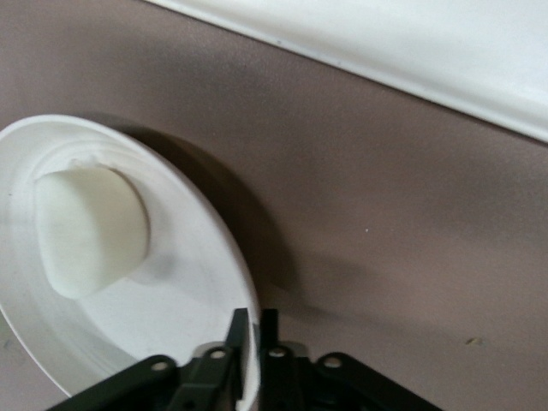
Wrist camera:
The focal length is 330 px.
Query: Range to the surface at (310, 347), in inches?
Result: I'd estimate 6.8 inches.
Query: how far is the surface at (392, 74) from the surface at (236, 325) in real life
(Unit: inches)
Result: It's about 4.6 inches.
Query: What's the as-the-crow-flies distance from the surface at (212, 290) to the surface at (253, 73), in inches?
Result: About 4.4 inches apart.
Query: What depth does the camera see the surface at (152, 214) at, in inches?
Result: About 6.9 inches from the camera.
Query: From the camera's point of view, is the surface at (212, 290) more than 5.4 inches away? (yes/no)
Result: Yes
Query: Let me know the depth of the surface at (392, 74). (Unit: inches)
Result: I'd say 4.5 inches.
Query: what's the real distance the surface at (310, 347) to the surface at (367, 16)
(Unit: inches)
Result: 5.9 inches
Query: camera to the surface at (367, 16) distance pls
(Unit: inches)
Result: Roughly 4.5 inches from the viewpoint.
